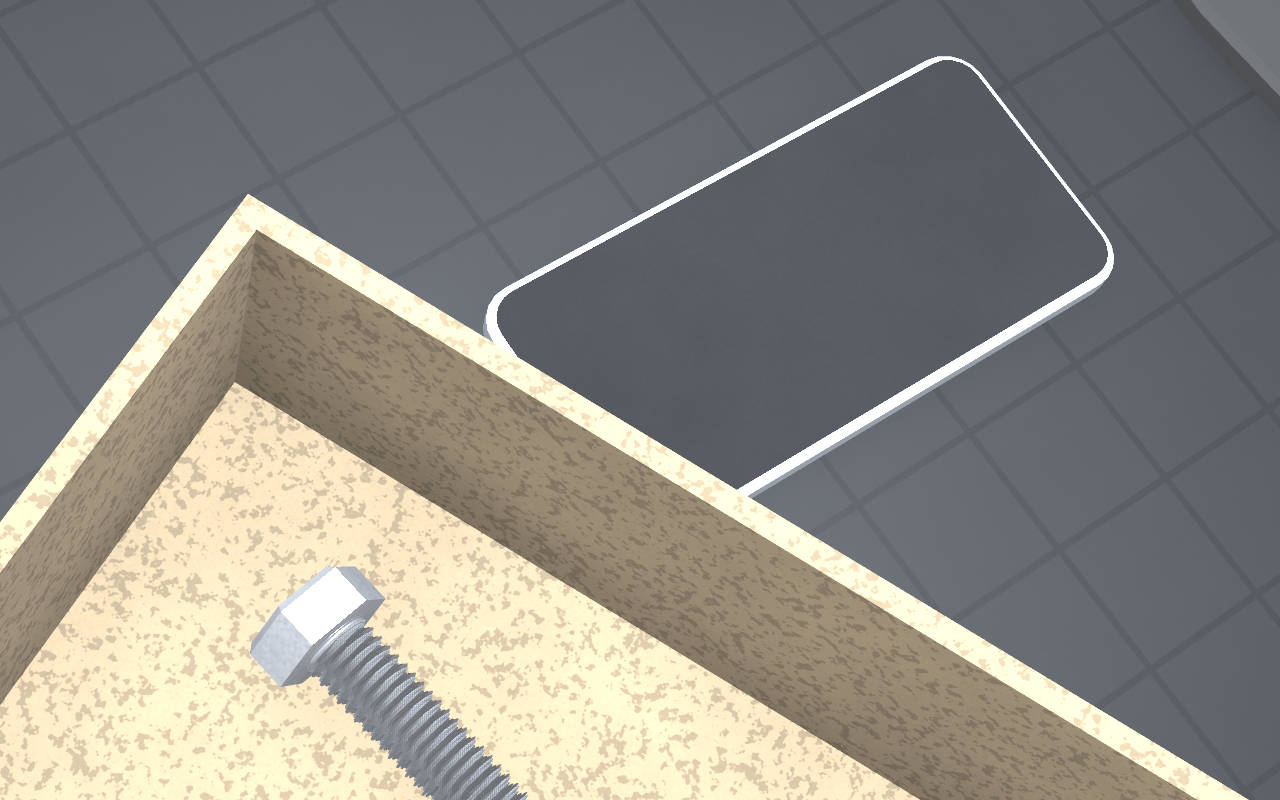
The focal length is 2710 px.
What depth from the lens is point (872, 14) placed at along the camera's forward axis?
657mm

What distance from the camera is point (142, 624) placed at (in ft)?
1.828

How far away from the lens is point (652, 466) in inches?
20.25

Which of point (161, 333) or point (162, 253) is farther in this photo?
point (162, 253)

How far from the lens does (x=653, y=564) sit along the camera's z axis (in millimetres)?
548

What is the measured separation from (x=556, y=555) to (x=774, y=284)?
3.43 inches

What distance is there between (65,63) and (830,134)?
0.576 ft

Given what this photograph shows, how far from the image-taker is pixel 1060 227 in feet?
2.076

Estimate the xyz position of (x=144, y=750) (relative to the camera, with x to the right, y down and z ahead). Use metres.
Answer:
(-0.100, 0.071, 0.547)

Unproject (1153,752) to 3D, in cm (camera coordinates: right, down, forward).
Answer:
(9.7, 6.6, 51.1)

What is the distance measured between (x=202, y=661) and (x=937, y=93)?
221mm

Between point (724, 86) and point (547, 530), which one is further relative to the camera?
point (724, 86)

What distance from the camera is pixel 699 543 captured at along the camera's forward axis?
1.737 ft

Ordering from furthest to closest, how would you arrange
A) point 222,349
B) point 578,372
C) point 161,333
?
point 578,372
point 222,349
point 161,333

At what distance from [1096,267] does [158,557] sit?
0.742 ft

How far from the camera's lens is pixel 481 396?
1.727ft

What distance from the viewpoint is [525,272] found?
61.0 cm

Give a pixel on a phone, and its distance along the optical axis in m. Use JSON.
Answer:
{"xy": [815, 280], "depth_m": 0.615}
